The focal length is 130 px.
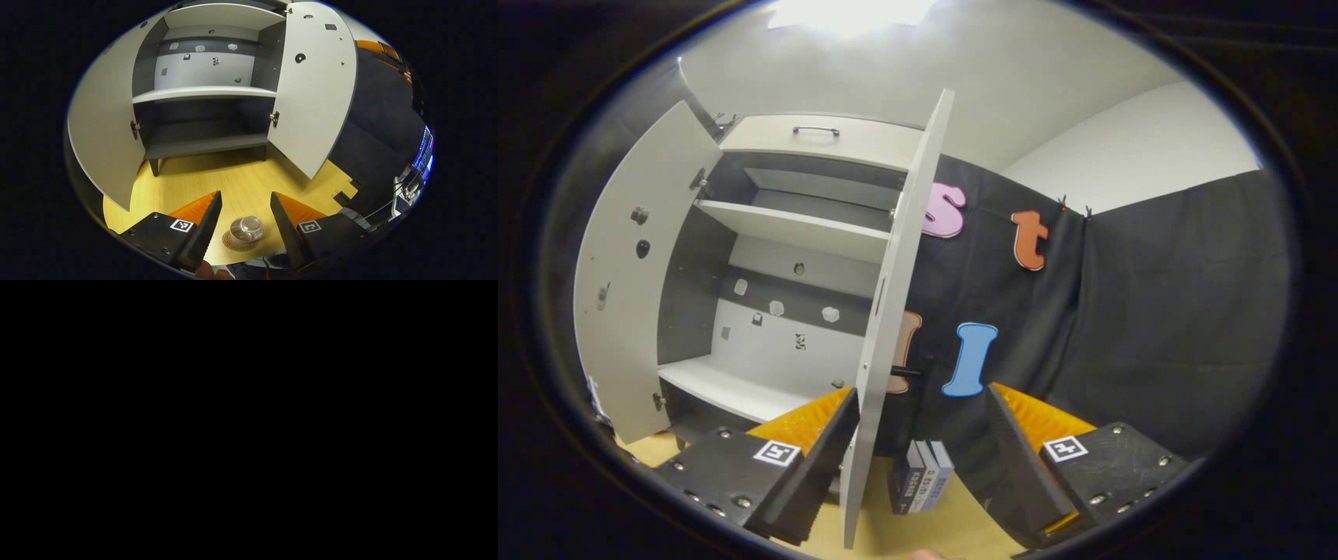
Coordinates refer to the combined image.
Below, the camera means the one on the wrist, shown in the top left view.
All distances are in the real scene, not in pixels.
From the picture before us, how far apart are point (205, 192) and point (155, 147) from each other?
224 mm

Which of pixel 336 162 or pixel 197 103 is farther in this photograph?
pixel 336 162

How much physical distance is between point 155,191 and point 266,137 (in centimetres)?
43.4

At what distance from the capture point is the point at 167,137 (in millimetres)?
367

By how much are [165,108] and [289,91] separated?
503mm

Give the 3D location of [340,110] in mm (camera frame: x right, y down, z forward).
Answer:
(177, -72, 188)

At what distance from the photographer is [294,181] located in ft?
1.293

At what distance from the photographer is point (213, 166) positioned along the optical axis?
41.9 centimetres

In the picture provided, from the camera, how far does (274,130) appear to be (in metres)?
0.388

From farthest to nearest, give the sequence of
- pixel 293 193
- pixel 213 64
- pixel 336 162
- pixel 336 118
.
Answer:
pixel 336 162, pixel 213 64, pixel 293 193, pixel 336 118

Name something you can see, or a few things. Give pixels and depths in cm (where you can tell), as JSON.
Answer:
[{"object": "round brown coaster", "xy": [233, 244]}, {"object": "grey cabinet", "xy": [202, 92], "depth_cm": 27.6}, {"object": "wooden table", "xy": [233, 179], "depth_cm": 38.2}]

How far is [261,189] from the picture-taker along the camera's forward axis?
35.6 centimetres

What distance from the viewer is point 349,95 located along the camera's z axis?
15.9 cm

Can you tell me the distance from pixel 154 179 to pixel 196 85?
0.484 meters

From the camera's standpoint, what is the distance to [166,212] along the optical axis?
0.767 ft

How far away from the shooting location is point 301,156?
0.963 ft

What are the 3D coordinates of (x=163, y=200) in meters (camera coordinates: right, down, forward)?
(-0.249, 0.195, 0.263)

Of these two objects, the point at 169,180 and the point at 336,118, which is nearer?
the point at 336,118
